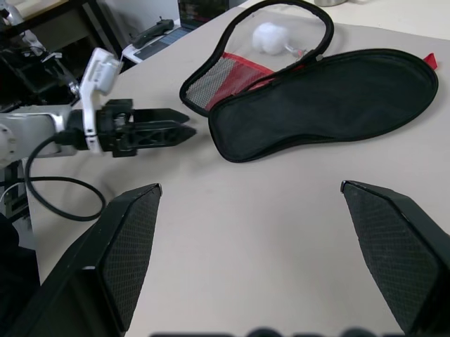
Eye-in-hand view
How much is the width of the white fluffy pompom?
Something like 64 mm.
